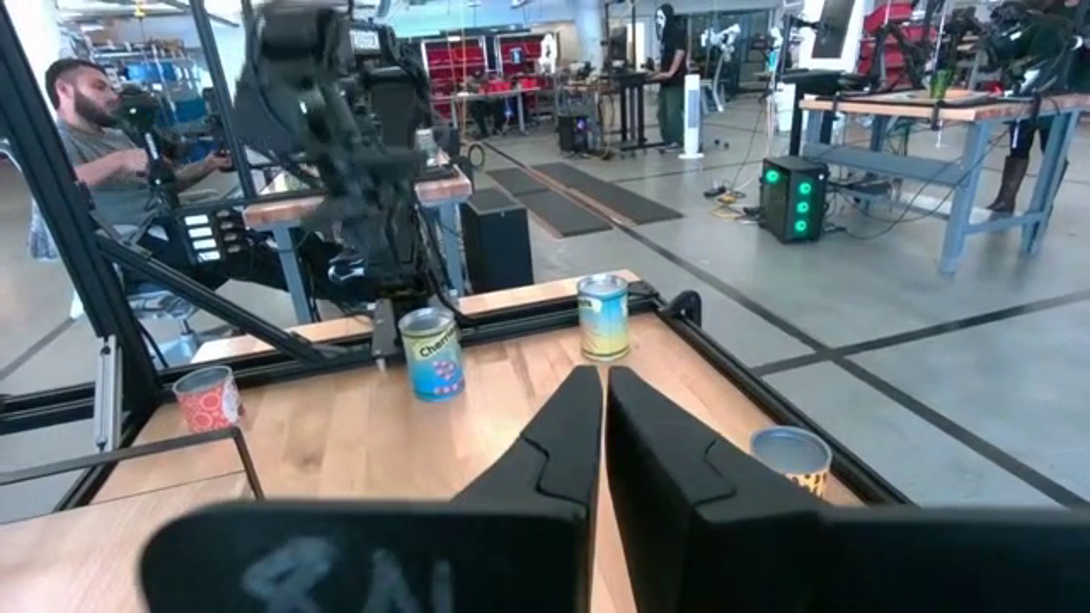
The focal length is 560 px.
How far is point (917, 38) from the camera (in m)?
3.144
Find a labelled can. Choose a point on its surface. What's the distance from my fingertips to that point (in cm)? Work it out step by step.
Where the fingertips would meet: pixel (602, 399), depth ≈ 10.9 cm
Labelled can: pixel (430, 331), depth ≈ 66.4 cm
Forward = object depth − fingertip depth = 66.4 − 10.9 = 55.5 cm
Right of the fingertips ≈ -15.3 cm
Down from the fingertips ≈ 1.3 cm
Distance = √(forward² + right² + down²) = √(55.5² + (-15.3)² + 1.3²) = 57.6 cm
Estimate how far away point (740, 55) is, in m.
4.867
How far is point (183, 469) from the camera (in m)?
0.605
